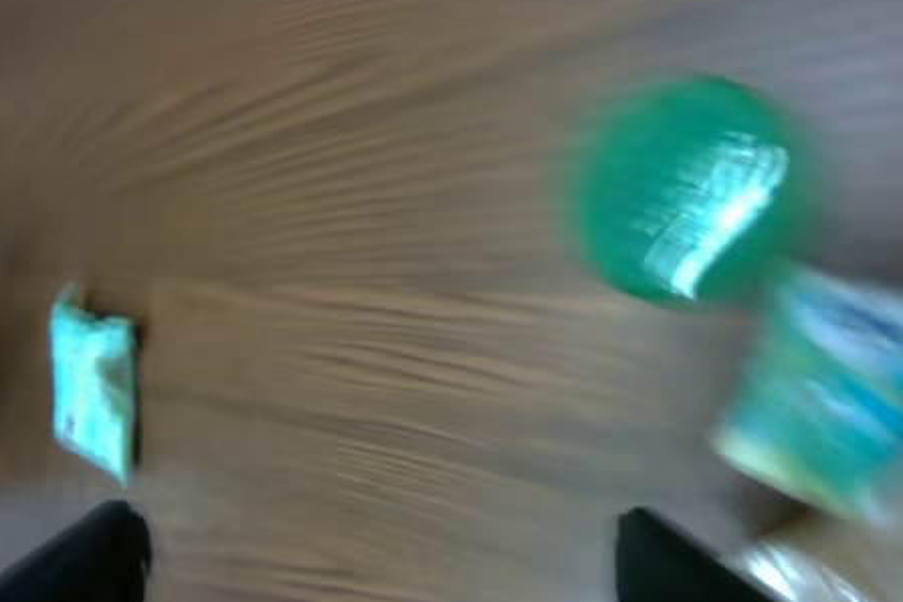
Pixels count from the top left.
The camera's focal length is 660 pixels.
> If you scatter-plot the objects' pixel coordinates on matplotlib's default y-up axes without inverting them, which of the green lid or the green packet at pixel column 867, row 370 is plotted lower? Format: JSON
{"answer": "the green lid"}
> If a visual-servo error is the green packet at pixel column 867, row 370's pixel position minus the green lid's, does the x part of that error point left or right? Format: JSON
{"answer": "right"}
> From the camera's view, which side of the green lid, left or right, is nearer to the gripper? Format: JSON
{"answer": "left"}
